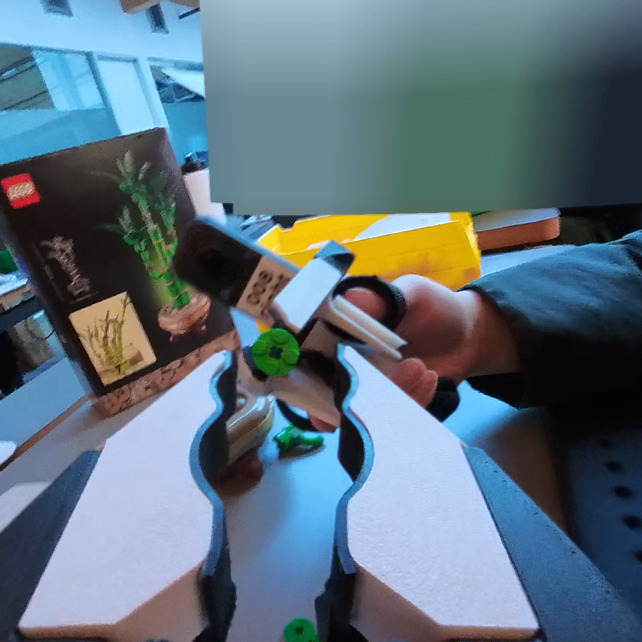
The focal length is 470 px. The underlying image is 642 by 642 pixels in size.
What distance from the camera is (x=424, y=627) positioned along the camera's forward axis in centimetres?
5.9

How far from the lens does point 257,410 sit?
347mm

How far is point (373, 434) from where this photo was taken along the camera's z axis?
0.316 feet

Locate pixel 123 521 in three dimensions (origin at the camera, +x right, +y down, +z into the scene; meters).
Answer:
(-0.033, 0.034, 0.072)

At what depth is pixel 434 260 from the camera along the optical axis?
0.550 meters

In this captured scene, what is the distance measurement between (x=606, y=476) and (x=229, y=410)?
0.234m

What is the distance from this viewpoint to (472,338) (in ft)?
0.985

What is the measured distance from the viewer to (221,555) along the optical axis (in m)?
0.068

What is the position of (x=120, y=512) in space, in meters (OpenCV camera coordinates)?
(-0.034, 0.033, 0.074)

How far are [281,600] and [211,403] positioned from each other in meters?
0.194

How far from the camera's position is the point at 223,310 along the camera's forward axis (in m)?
0.594

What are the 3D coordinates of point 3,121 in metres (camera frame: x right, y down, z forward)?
(-3.114, -1.874, 4.787)

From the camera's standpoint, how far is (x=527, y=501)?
80mm

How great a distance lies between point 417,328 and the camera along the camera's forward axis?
0.277 m
